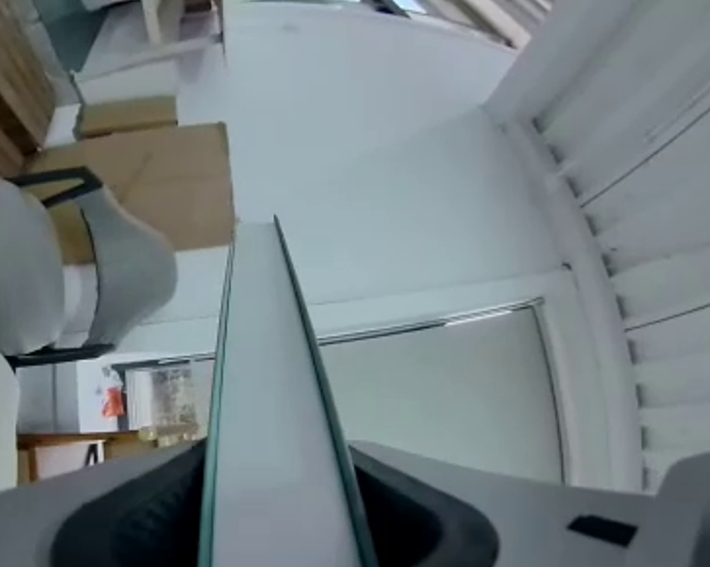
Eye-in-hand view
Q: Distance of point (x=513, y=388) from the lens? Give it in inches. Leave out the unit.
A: 56.3
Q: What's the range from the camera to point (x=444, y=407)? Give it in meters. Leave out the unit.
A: 1.285
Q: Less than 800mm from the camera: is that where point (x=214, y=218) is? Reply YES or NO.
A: NO
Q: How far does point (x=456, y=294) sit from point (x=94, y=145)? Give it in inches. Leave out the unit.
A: 66.5
